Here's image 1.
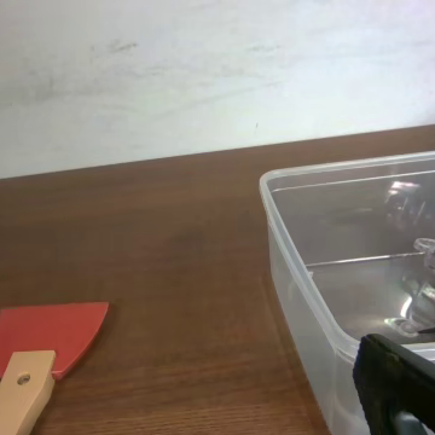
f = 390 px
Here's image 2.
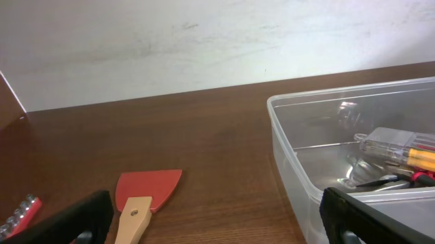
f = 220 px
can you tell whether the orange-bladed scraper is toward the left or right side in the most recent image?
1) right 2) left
2
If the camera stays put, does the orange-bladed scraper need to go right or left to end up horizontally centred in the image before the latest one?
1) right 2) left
1
